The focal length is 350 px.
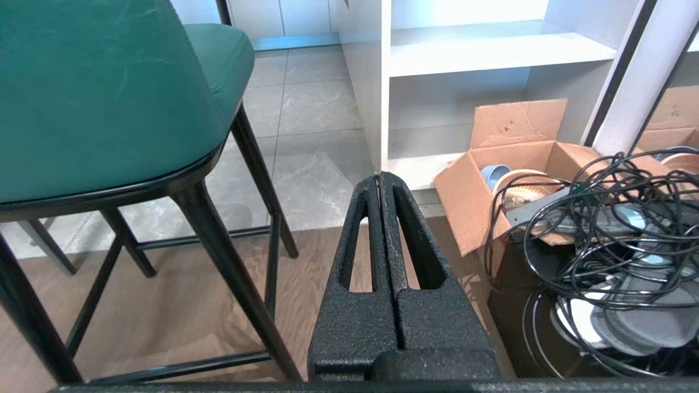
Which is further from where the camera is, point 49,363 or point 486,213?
point 486,213

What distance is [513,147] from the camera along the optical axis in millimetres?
973

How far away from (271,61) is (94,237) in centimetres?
155.2

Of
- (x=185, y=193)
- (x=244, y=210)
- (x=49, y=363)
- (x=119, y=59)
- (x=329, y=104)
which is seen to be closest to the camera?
(x=119, y=59)

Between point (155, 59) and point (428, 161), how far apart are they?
914 mm

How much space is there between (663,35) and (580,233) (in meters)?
0.53

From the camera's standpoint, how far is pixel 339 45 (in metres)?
2.40

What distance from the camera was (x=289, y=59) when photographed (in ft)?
7.44

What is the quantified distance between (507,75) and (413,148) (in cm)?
41.3

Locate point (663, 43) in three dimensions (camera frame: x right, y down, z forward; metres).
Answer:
(0.674, -0.333, 0.763)

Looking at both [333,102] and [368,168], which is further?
[333,102]

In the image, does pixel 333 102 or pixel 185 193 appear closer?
pixel 185 193

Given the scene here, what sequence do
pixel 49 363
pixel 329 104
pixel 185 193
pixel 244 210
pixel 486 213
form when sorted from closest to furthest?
1. pixel 185 193
2. pixel 49 363
3. pixel 486 213
4. pixel 244 210
5. pixel 329 104

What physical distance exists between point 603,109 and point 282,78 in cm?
160.8

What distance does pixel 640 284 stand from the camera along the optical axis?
519mm

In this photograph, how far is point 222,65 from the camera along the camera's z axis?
1.592ft

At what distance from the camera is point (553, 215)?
2.131 feet

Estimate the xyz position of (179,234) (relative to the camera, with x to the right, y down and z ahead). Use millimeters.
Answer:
(-544, 120, 1090)

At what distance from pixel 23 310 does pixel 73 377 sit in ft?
0.57

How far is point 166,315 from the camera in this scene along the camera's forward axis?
0.88m

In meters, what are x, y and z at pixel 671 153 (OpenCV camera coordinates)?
(0.882, -0.119, 0.968)

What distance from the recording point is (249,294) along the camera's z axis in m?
0.55

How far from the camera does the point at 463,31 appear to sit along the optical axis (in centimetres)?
101.1
